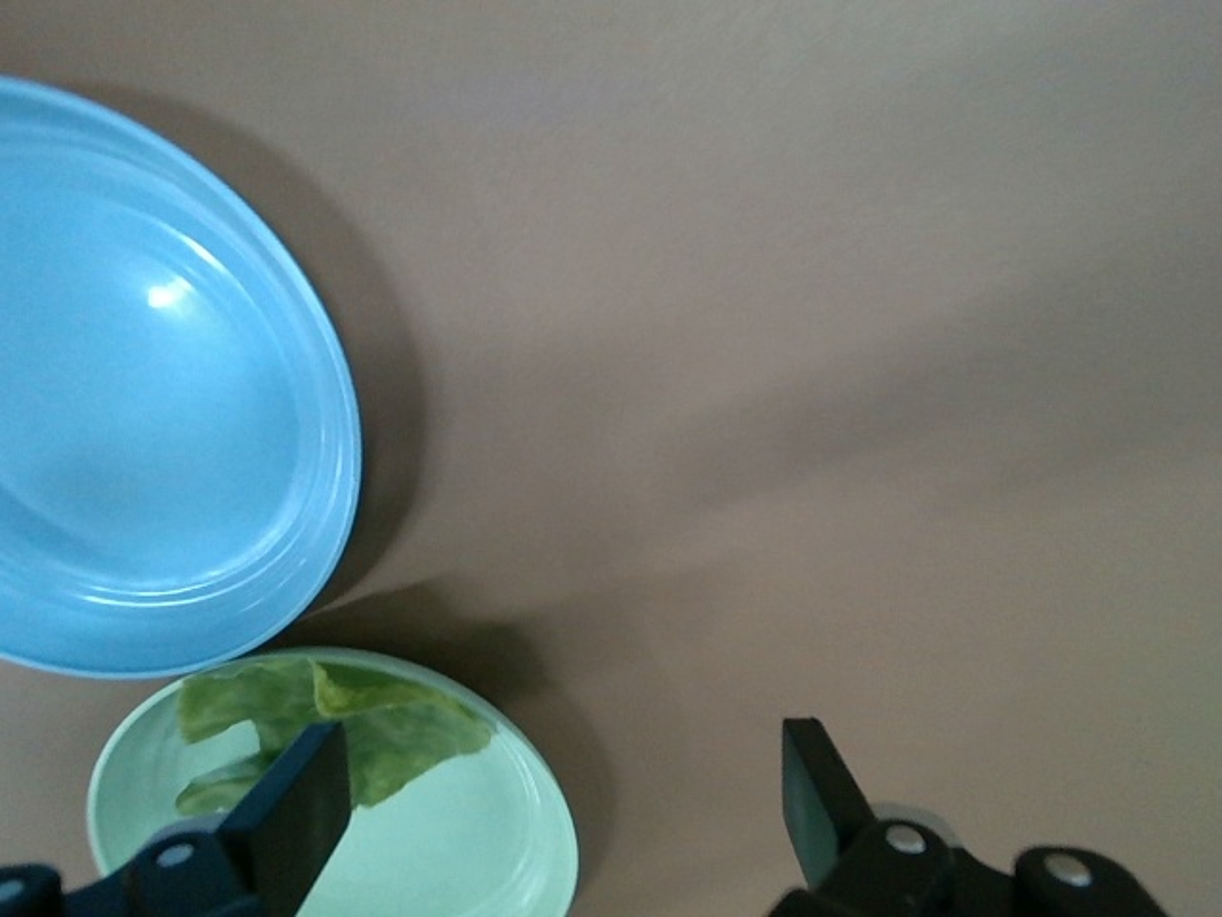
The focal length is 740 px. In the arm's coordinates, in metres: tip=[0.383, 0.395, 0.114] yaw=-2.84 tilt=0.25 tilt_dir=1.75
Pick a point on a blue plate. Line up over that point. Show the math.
Blue plate: pixel (180, 428)
Going straight down, the gripper lands at: (591, 513)
Gap right in the image ≈ -0.146 m
Gap up in the image ≈ 0.034 m
Image right, in the arm's axes = (cos(yaw), sin(yaw)) = (cos(-2.84), sin(-2.84)) = (-0.955, -0.297)
Image up, in the arm's axes = (-sin(yaw), cos(yaw)) = (0.297, -0.955)
Move = gap right × image right + gap up × image up = -0.146 × (-0.955, -0.297) + 0.034 × (0.297, -0.955) = (0.150, 0.011) m
New position = tip + move = (0.383, 0.395) + (0.150, 0.011) = (0.533, 0.406) m
Length of the move = √(0.150² + 0.011²) = 0.150 m
Lined up before the move (within 0.02 m)? 0.150 ≥ 0.02, so no
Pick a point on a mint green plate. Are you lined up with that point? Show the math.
Mint green plate: pixel (478, 839)
Going straight down, the gripper lands at: (591, 513)
Gap right in the image ≈ -0.052 m
Gap up in the image ≈ -0.154 m
Image right, in the arm's axes = (cos(yaw), sin(yaw)) = (cos(-2.84), sin(-2.84)) = (-0.955, -0.297)
Image up, in the arm's axes = (-sin(yaw), cos(yaw)) = (0.297, -0.955)
Move = gap right × image right + gap up × image up = -0.052 × (-0.955, -0.297) + (-0.154) × (0.297, -0.955) = (0.004, 0.163) m
New position = tip + move = (0.383, 0.395) + (0.004, 0.163) = (0.387, 0.558) m
Length of the move = √(0.004² + 0.163²) = 0.163 m
Lined up (within 0.02 m)? 0.163 ≥ 0.02, so no
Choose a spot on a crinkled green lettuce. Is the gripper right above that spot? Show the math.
Crinkled green lettuce: pixel (405, 726)
Going straight down, the gripper lands at: (591, 513)
Gap right in the image ≈ -0.073 m
Gap up in the image ≈ -0.082 m
Image right, in the arm's axes = (cos(yaw), sin(yaw)) = (cos(-2.84), sin(-2.84)) = (-0.955, -0.297)
Image up, in the arm's axes = (-sin(yaw), cos(yaw)) = (0.297, -0.955)
Move = gap right × image right + gap up × image up = -0.073 × (-0.955, -0.297) + (-0.082) × (0.297, -0.955) = (0.045, 0.100) m
New position = tip + move = (0.383, 0.395) + (0.045, 0.100) = (0.428, 0.495) m
Length of the move = √(0.045² + 0.100²) = 0.110 m
Lined up (within 0.02 m)? 0.110 ≥ 0.02, so no
